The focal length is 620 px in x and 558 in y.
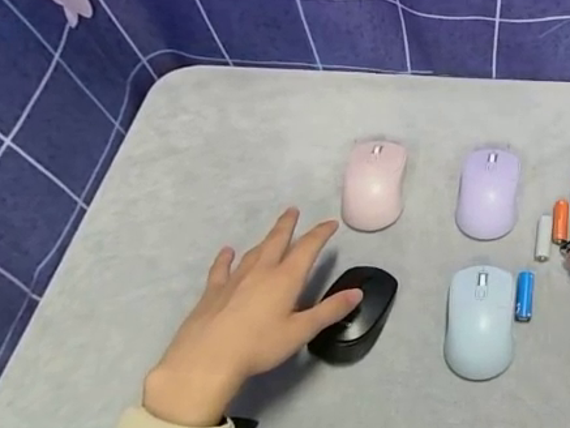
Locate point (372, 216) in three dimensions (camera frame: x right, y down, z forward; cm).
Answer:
(8.0, 0.3, 61.2)

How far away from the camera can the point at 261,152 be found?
0.704 metres

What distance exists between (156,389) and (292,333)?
88 mm

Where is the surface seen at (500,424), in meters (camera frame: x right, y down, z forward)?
(0.164, 0.190, 0.481)

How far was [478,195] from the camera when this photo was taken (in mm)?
575

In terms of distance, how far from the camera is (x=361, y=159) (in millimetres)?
634

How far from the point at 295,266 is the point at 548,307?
0.726ft

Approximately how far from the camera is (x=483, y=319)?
50.9 cm

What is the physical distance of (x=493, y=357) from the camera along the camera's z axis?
0.499 metres

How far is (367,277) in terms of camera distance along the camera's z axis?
0.569 meters

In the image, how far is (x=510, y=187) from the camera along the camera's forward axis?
57.7 cm

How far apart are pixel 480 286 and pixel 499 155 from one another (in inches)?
6.31

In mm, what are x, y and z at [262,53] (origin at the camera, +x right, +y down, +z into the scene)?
(-24, -203, 762)

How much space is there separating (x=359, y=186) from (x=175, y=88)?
0.283 meters

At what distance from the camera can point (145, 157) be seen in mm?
743

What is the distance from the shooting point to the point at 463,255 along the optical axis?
1.878ft
